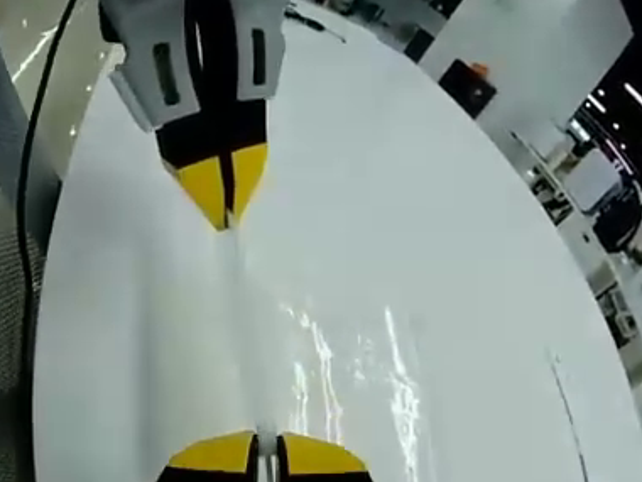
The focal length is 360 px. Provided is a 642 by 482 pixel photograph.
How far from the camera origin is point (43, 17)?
143.2 cm

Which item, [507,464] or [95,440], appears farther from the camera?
[507,464]

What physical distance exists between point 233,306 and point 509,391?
0.291 meters

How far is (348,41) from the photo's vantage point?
2.692ft

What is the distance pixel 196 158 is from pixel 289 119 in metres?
0.267

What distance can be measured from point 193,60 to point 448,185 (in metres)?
0.456

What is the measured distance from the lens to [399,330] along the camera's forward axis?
0.282 m

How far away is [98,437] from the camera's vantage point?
0.132 m

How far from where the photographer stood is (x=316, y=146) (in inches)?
15.37

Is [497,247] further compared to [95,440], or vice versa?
[497,247]

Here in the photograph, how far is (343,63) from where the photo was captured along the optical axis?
0.660m

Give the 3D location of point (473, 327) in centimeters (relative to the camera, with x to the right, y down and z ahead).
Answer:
(16.1, 8.6, 33.7)

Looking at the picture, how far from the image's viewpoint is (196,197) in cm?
16.8

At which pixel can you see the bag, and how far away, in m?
(340, 369), 0.233 m

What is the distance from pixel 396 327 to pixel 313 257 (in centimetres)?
8.9

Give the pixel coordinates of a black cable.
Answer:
[26,166]

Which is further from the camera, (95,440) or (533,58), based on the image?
(533,58)

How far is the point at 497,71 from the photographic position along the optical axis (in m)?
1.895

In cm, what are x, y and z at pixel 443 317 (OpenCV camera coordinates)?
(11.9, 7.1, 32.1)
